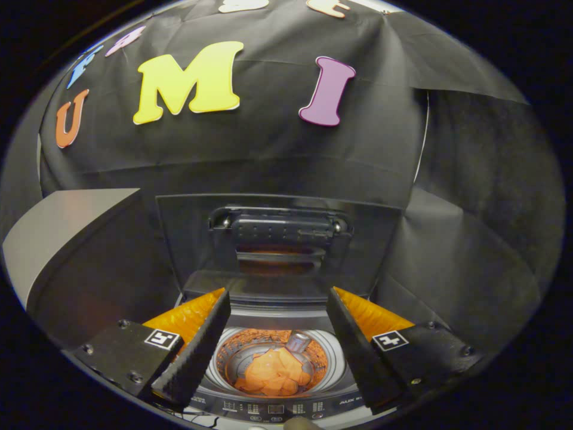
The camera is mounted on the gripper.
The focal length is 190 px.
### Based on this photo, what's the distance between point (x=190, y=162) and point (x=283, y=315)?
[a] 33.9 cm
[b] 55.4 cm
b

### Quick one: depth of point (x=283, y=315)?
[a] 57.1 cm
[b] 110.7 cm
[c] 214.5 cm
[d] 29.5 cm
d

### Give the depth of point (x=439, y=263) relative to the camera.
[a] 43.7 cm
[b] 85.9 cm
a

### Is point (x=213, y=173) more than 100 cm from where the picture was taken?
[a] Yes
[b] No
b

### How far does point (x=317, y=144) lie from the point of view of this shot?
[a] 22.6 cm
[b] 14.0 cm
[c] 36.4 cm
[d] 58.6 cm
d

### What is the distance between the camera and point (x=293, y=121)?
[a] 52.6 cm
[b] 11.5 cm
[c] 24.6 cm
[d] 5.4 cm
a

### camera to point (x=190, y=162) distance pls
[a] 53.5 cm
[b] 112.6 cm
a

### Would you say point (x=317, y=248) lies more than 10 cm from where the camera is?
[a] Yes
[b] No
a

